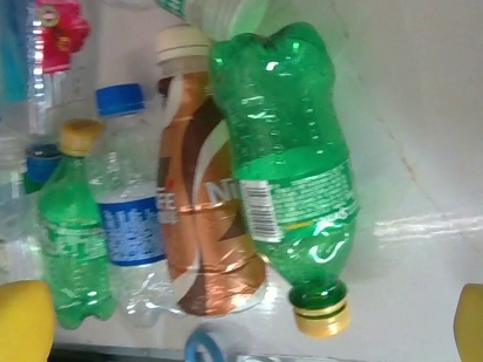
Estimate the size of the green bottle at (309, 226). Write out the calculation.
Actual size ≈ 15.4 cm
Opposite edges: (262, 38), (336, 333)
Apparent size = √((336 − 262)² + (333 − 38)²) = 304 px
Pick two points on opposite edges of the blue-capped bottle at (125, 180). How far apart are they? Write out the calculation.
Actual size ≈ 15.3 cm
Opposite edges: (116, 86), (139, 326)
Apparent size = √((139 − 116)² + (326 − 86)²) = 241 px
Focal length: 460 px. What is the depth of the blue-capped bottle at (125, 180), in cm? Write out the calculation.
Depth = focal length × actual size / apparent size = 460 × 15.3 / 241 = 29.2 cm
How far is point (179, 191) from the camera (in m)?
0.25
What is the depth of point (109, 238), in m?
0.29
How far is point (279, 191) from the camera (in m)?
0.21
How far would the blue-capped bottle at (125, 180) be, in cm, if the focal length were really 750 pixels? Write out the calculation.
Depth = focal length × actual size / apparent size = 750 × 15.3 / 241 = 47.6 cm
